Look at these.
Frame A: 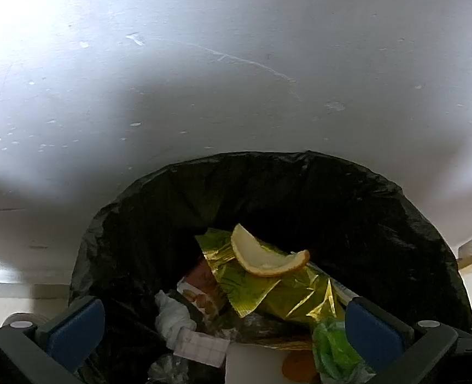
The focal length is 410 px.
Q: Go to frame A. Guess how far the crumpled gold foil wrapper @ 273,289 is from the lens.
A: Somewhere near 33.2 centimetres.
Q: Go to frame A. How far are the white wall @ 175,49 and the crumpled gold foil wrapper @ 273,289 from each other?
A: It comes to 20.7 centimetres.
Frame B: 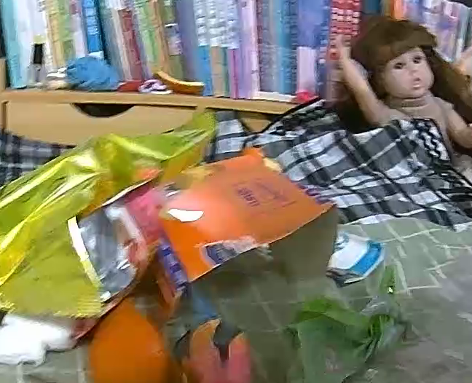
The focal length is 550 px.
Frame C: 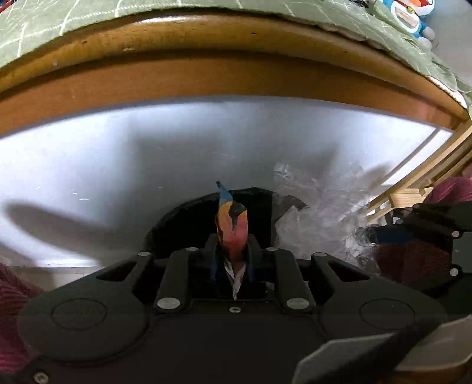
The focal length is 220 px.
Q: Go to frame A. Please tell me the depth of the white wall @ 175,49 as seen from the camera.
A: Close to 22.1 centimetres.
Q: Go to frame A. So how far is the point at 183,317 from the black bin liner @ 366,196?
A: Straight line: 19.0 centimetres.
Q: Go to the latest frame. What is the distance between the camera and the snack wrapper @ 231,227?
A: The snack wrapper @ 231,227 sits about 13.2 centimetres away.
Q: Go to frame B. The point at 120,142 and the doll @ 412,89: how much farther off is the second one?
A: Looks like 38.5 centimetres.
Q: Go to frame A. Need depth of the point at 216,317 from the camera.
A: 35.9 centimetres, roughly.
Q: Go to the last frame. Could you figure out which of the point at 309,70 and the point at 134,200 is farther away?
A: The point at 134,200 is further.
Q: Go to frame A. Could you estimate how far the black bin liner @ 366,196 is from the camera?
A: Roughly 33.0 centimetres.
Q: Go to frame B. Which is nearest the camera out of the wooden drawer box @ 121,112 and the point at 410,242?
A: The point at 410,242 is closer.
